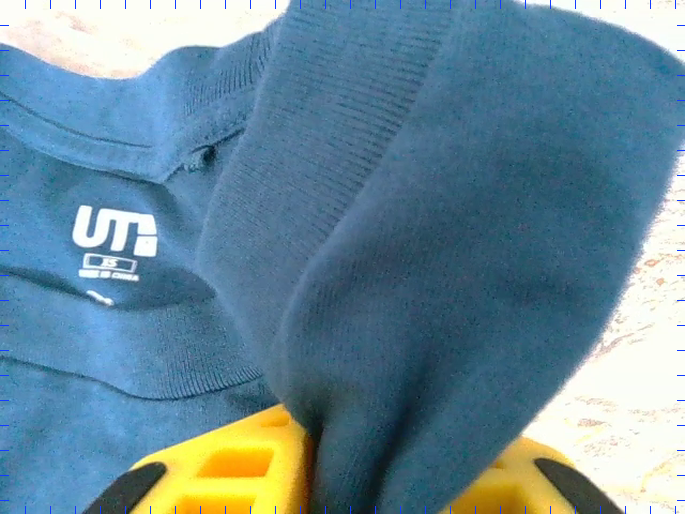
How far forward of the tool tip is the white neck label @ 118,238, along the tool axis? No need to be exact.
3 inches
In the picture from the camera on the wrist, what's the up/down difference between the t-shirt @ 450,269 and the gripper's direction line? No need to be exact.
up: 2 inches
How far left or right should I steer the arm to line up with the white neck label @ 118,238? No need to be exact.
left: 3 inches
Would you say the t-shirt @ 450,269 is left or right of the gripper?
right
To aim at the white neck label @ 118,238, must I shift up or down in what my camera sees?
up
